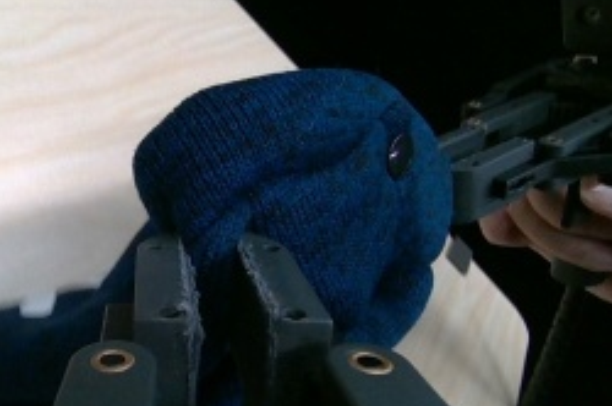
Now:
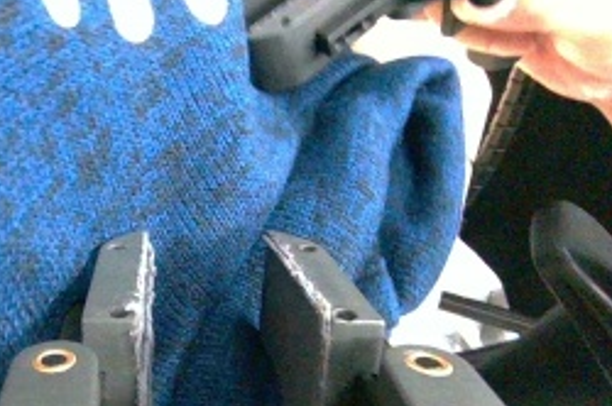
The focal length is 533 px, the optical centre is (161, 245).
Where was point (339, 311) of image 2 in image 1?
moved
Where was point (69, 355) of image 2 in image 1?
on the gripper
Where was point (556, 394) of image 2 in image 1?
out of view
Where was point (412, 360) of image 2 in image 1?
on the gripper
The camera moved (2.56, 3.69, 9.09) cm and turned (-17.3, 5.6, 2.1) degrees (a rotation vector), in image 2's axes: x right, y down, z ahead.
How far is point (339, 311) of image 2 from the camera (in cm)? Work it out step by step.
In image 1: it moved, so can't triangulate
Estimated depth ≈ 7.6 cm
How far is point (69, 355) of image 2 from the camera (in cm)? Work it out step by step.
In image 1: it moves with the camera, so can't triangulate
Estimated depth ≈ 7.2 cm
